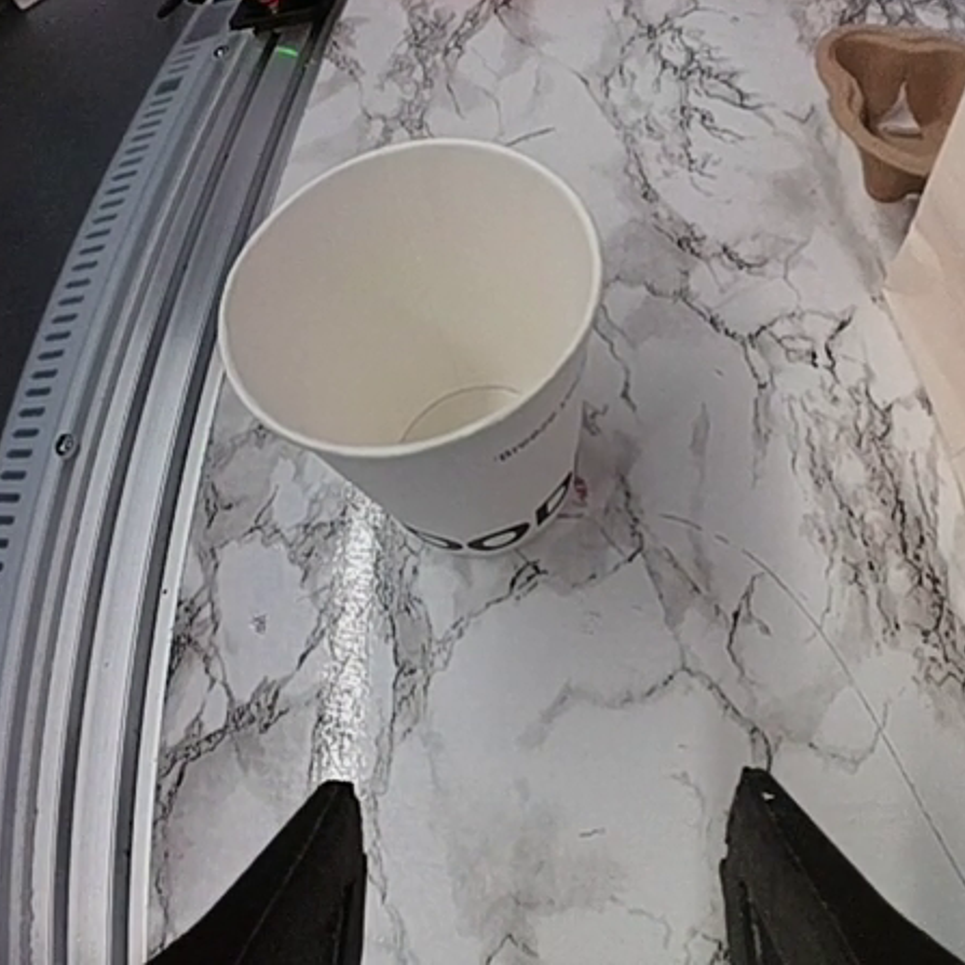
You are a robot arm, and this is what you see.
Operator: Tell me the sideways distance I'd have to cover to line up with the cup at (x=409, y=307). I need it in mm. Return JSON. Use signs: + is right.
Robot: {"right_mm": -38}
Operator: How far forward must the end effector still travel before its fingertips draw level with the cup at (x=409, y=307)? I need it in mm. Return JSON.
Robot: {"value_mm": 149}
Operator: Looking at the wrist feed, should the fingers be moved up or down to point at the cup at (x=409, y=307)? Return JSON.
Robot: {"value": "up"}
